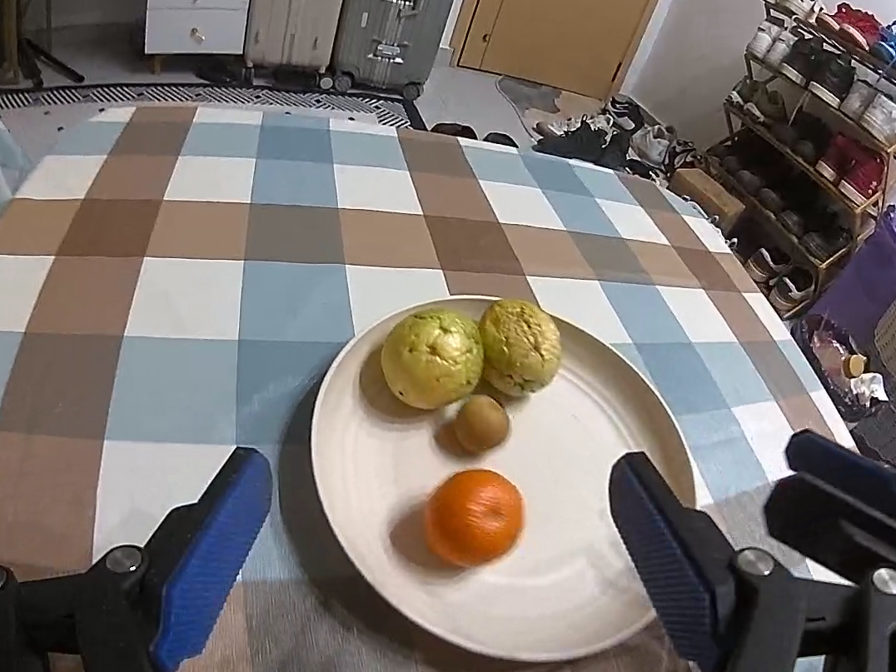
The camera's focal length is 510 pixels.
Could you tell me whether the small brown fruit would fit into a gap 6 centimetres wide?

Yes

Any idea how far the white plate at (628,395) is from the orange at (475,515)? Use centimeters.

About 14.1 centimetres apart.

I want to know how far the checked tablecloth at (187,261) is from the camera. Use centimeters.

I'd estimate 29.0 centimetres.

Please compute the straight-line distance between the small brown fruit at (481,423) and the checked tablecloth. Use centimeters.

About 20.2 centimetres apart.

